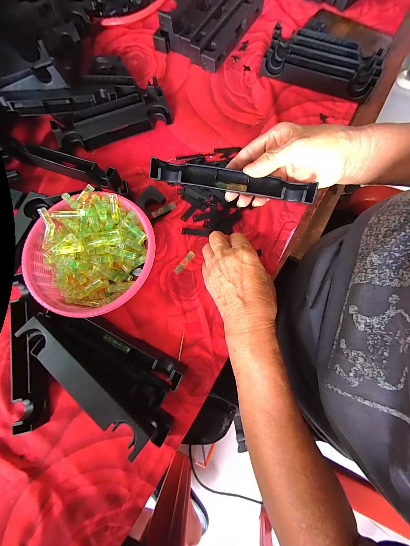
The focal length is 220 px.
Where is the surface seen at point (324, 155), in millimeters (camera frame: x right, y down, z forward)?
(127, -126, 236)

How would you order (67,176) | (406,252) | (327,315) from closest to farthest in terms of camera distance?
1. (406,252)
2. (327,315)
3. (67,176)

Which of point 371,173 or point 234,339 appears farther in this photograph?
point 371,173

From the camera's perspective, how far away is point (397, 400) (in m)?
0.163

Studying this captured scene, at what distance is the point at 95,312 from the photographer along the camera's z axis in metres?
0.271

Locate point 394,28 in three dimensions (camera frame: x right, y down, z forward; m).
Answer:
(0.373, -0.483, 0.436)

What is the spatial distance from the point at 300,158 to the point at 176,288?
224 millimetres

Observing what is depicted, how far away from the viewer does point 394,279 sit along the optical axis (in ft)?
0.612

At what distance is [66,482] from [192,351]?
21.3 centimetres

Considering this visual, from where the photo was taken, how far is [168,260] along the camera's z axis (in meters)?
0.337

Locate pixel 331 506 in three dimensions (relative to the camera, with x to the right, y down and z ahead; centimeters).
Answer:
(10.3, 19.1, 18.1)

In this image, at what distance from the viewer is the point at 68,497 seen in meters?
0.261

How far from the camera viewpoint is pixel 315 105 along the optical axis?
39.6 centimetres

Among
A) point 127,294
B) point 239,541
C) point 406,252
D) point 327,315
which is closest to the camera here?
point 406,252

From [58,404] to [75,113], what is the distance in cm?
45.6

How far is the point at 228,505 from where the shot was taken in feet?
2.155

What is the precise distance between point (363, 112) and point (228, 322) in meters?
0.459

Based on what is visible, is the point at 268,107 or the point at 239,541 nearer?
the point at 268,107

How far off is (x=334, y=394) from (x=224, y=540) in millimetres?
717

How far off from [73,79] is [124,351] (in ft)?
1.525

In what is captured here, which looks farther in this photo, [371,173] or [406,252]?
[371,173]

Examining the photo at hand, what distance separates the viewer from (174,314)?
315 mm

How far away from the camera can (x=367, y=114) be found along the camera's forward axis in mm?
404
